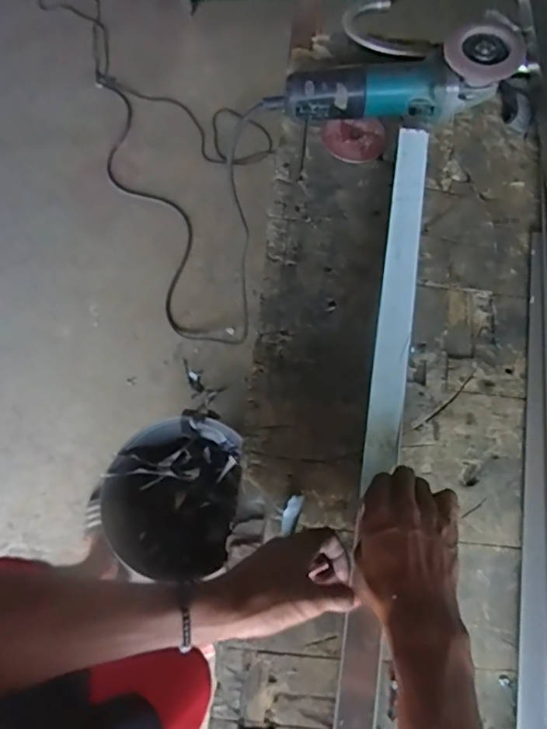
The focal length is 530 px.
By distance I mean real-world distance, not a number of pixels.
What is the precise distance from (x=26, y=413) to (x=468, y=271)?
124.5 centimetres

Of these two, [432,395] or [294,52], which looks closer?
[432,395]

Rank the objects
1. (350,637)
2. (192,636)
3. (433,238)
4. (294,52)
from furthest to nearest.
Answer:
1. (294,52)
2. (433,238)
3. (350,637)
4. (192,636)

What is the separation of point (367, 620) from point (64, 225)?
1558 mm

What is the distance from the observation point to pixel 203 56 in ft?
6.333

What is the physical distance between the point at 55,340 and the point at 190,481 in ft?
2.236

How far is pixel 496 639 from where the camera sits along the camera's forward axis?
1.707ft

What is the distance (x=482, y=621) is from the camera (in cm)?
52.5

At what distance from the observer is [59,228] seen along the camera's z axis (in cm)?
166.9

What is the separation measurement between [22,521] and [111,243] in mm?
842

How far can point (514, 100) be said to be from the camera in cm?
71.5

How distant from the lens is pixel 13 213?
1685 mm

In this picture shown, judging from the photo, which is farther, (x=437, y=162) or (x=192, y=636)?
(x=437, y=162)

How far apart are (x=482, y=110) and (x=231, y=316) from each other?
89.1cm

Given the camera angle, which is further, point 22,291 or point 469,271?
point 22,291

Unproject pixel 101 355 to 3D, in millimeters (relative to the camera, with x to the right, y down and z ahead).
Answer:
(-489, -25, 1509)

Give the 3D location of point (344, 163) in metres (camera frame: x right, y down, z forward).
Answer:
(0.095, -0.267, 0.707)

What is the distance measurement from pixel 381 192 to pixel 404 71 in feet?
0.487

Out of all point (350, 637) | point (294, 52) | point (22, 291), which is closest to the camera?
point (350, 637)

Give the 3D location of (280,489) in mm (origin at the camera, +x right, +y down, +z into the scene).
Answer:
(7, 134, 573)

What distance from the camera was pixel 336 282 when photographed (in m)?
0.653

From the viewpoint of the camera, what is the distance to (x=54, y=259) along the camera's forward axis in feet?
5.371

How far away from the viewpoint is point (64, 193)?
5.622 ft
